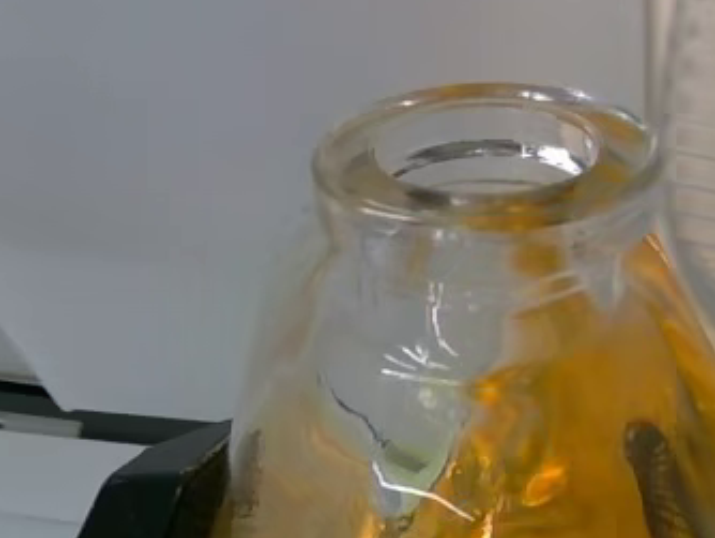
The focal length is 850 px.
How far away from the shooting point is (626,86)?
11.67 inches

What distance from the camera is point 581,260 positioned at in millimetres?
85

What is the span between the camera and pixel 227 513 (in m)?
0.07

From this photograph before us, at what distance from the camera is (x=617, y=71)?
29.9 centimetres

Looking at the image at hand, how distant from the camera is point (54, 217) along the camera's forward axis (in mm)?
278
